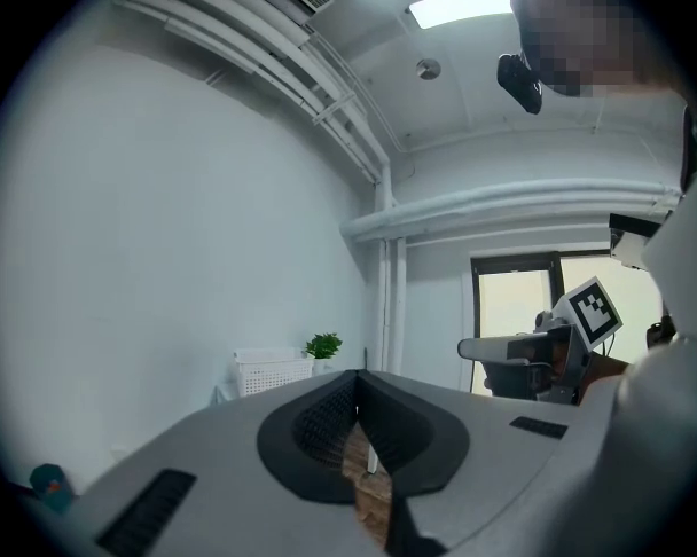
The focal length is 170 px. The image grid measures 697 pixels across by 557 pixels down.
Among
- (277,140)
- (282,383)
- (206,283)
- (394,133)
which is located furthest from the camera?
(394,133)

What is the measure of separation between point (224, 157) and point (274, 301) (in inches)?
40.14

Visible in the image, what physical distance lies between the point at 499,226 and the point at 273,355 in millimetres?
2175

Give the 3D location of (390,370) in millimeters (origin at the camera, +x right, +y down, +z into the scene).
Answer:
(394, 876, 1488)

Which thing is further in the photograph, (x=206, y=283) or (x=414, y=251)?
(x=414, y=251)

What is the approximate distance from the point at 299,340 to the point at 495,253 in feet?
6.372

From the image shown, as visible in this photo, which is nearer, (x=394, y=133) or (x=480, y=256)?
(x=480, y=256)

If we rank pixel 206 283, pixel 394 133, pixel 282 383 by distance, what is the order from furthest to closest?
pixel 394 133 → pixel 206 283 → pixel 282 383

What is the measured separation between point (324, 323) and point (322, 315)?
0.257ft

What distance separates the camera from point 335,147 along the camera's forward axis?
180.2cm

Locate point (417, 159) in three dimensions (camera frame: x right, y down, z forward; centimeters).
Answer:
(83.3, -145.9, 180.0)

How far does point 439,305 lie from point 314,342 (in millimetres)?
1197

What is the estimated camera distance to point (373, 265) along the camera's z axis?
2.108 metres

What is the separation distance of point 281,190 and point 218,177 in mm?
473

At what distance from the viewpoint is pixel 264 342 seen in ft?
3.368

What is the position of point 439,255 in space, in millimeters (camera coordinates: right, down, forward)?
(931, -247, 1641)

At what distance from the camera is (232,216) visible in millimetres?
918

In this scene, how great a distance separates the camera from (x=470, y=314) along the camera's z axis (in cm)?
136.7

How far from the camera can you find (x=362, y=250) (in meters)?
2.114

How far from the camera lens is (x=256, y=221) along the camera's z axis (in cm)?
105.1

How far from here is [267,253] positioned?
1111mm

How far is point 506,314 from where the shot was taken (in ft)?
4.369

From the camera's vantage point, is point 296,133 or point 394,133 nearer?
point 296,133
